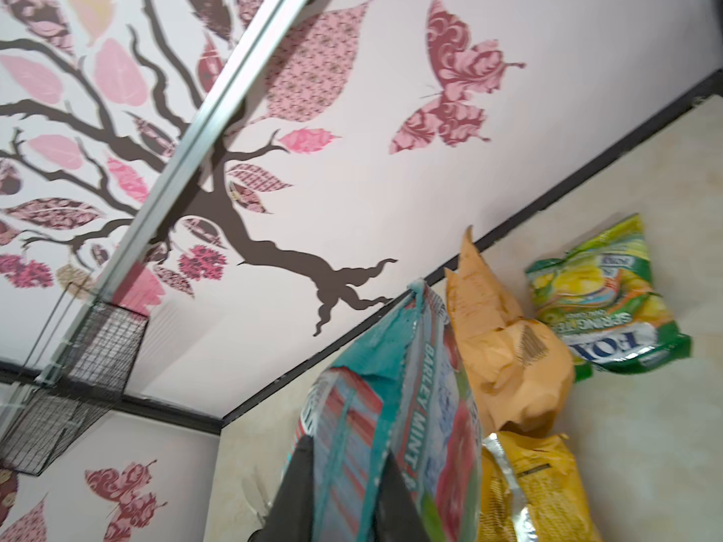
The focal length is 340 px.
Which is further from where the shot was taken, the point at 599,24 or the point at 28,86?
the point at 599,24

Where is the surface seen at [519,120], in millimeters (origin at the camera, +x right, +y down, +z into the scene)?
(215, -195, 467)

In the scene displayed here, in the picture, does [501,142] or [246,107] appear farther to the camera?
[501,142]

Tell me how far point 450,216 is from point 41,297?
2.394 ft

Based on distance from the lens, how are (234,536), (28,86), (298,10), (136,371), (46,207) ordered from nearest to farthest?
(298,10)
(28,86)
(46,207)
(234,536)
(136,371)

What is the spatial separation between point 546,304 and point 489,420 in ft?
0.458

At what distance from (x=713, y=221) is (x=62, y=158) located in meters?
0.755

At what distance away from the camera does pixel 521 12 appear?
1.252 feet

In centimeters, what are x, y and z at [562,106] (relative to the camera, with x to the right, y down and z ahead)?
(26.9, -20.8, 45.9)

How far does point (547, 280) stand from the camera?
41.3cm

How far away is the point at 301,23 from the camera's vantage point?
354mm

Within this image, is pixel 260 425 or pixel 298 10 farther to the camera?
pixel 260 425

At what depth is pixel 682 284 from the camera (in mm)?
357

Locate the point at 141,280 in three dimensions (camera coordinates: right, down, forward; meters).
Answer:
(-0.396, 0.016, 0.577)

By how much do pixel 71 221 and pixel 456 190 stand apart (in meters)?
0.590

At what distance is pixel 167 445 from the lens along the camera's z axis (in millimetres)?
840

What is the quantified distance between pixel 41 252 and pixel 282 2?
1.716ft

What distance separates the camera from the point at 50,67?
33.9 cm

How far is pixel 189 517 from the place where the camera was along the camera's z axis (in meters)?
0.802

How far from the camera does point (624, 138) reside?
0.484 m

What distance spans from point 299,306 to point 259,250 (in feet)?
0.509

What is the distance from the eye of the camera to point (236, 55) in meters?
0.338

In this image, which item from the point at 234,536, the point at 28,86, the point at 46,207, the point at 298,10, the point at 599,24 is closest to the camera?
the point at 298,10
